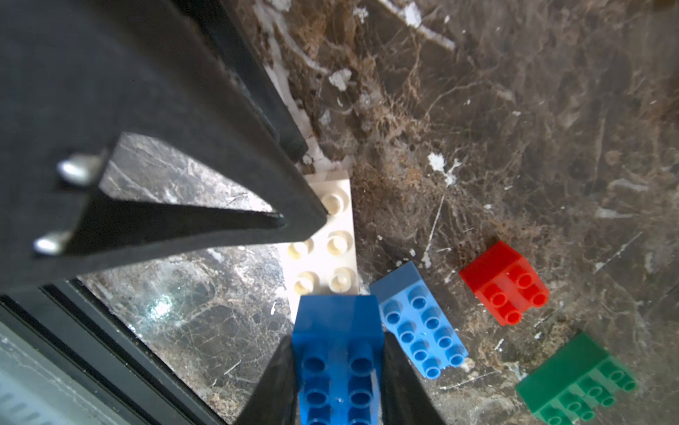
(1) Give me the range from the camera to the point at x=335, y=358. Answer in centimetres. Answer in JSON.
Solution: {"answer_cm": 8.4}
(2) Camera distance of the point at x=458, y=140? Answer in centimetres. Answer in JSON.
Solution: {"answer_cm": 12.5}
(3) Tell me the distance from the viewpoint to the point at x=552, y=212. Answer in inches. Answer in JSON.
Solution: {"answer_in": 5.5}
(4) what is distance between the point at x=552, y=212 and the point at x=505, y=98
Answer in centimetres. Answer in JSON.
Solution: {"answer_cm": 7.1}
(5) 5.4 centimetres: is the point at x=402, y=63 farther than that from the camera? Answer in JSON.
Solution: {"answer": true}
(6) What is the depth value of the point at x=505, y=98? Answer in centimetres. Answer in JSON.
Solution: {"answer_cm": 11.9}
